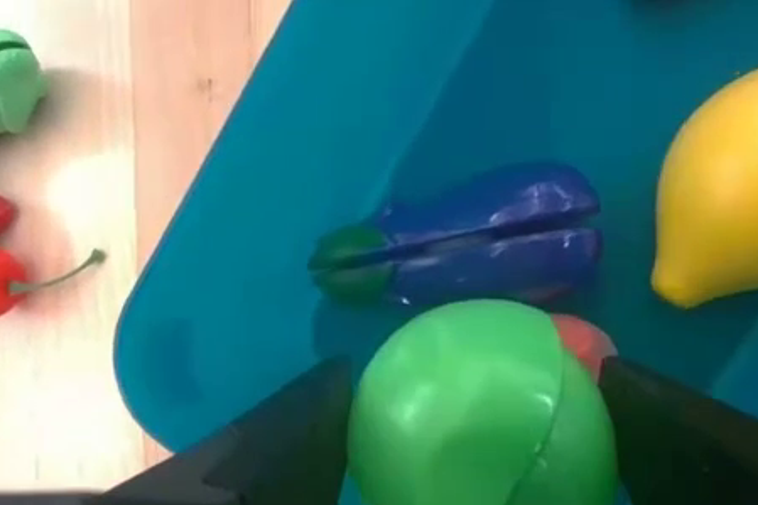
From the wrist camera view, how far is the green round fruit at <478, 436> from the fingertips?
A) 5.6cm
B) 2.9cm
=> B)
